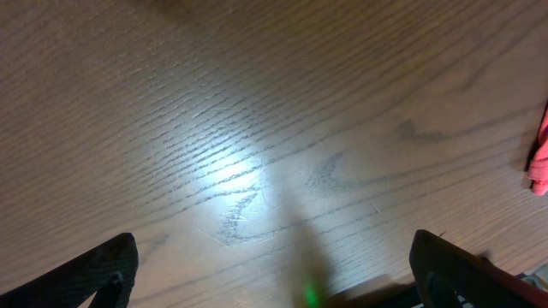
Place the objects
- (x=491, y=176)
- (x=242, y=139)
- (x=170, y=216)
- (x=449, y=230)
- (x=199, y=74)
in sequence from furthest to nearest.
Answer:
(x=449, y=230)
(x=491, y=176)
(x=170, y=216)
(x=242, y=139)
(x=199, y=74)

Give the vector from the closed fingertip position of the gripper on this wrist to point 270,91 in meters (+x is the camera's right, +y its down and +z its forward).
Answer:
(-0.001, -0.077, 0.095)

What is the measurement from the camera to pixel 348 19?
0.175m

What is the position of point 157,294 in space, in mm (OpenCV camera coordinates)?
(-109, 136, 264)

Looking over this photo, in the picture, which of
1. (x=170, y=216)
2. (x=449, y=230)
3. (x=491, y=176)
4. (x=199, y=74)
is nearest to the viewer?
(x=199, y=74)

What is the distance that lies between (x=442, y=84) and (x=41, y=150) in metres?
0.287

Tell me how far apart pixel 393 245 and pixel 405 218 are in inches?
1.37

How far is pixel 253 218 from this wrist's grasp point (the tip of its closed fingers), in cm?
14.5

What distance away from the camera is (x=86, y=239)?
0.737ft

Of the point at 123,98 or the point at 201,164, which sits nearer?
the point at 123,98

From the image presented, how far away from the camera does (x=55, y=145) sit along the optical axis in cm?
18.7

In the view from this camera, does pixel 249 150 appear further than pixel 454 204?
No

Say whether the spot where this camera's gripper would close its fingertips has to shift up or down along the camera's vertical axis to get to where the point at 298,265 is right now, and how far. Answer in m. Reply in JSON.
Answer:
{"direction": "down", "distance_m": 0.075}

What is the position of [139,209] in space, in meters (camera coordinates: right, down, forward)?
(-0.104, 0.045, 0.218)

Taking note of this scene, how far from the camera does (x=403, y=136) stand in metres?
0.219

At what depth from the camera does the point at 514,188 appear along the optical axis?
0.858 ft

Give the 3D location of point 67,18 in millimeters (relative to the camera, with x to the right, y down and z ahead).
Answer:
(-116, -76, 156)

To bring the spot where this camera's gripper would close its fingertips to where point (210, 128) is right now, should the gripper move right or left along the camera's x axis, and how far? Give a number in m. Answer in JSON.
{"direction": "left", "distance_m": 0.043}

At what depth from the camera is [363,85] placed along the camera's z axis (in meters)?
0.196

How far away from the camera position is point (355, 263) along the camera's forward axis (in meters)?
0.280

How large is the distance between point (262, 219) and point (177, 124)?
107mm

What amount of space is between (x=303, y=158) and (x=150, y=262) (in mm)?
163

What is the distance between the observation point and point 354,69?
0.190 m

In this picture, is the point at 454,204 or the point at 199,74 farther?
the point at 454,204

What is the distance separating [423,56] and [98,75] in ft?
0.706

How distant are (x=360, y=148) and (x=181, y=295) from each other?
21.7cm

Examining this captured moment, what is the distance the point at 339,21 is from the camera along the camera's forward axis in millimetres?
175
